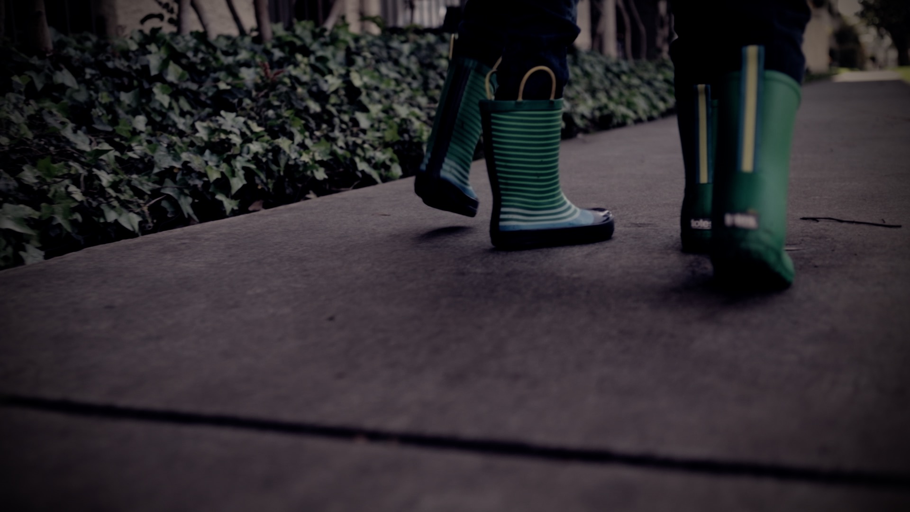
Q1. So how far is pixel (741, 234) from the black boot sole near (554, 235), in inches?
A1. 13.1

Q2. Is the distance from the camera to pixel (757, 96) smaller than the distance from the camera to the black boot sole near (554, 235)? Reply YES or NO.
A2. YES.

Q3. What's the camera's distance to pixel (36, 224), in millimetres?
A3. 1570

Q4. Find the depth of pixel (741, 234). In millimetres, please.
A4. 1187

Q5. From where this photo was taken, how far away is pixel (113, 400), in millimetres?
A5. 1017

